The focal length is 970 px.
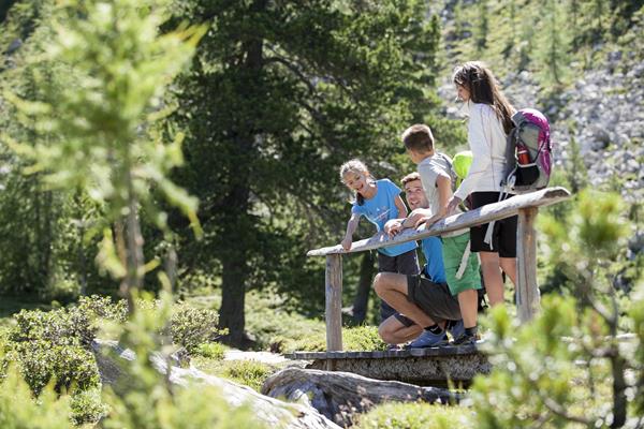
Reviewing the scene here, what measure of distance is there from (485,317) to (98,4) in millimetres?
1986

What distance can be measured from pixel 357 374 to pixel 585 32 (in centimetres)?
5721

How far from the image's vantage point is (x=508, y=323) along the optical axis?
369cm

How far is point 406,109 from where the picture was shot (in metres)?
21.5

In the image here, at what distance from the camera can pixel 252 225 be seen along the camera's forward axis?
20344 millimetres

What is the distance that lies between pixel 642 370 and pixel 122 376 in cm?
414

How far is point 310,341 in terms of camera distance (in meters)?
14.1

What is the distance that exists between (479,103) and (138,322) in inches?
162

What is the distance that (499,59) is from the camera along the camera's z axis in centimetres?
6812

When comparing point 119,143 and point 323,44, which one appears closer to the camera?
point 119,143

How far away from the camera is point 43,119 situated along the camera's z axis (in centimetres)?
398

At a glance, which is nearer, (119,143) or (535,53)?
(119,143)

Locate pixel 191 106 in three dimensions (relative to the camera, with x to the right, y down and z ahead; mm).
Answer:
(-2770, -2291, 20672)

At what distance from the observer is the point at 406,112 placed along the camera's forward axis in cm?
2134

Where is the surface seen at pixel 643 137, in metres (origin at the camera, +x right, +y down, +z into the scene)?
(15.88, -3.79, 48.06)

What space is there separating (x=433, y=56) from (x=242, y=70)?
336 inches

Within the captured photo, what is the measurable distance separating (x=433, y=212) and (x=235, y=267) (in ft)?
43.4

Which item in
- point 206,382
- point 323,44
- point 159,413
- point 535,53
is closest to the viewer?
point 159,413

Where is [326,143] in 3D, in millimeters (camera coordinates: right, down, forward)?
(102, -1504, 20500)

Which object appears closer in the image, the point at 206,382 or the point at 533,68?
the point at 206,382

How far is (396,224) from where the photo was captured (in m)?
8.27

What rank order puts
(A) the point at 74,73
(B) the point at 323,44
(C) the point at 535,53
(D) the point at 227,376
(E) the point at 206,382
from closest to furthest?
(E) the point at 206,382 → (D) the point at 227,376 → (B) the point at 323,44 → (A) the point at 74,73 → (C) the point at 535,53

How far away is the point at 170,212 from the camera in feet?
68.3
